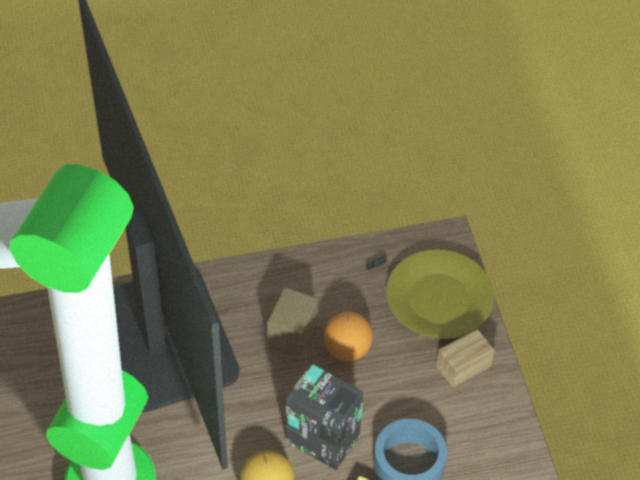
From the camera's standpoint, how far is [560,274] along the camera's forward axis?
3189 millimetres

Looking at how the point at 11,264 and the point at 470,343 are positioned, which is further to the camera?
the point at 470,343

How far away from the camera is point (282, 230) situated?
3.245 m

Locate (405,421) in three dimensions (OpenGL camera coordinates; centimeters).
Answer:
(11.8, -25.1, -210.5)

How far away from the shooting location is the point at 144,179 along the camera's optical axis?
6.283ft

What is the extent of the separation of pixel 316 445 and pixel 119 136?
1.640ft

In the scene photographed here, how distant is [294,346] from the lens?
2.209 metres

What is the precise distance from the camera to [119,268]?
10.429 feet

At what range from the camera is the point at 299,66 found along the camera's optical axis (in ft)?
11.567

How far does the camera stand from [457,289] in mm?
2292

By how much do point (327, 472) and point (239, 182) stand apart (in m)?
1.303

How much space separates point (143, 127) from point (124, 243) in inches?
12.71

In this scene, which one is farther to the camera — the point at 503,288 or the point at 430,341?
the point at 503,288

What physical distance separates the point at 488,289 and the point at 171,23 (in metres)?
1.568

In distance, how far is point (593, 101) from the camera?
347.7 cm

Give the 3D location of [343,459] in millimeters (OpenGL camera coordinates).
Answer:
(33, -306, -2119)

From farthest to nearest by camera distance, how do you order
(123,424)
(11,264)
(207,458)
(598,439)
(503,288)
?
(503,288) → (598,439) → (207,458) → (123,424) → (11,264)

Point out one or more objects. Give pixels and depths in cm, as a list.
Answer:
- box (323,416): 202.0 cm
- block (465,358): 216.7 cm
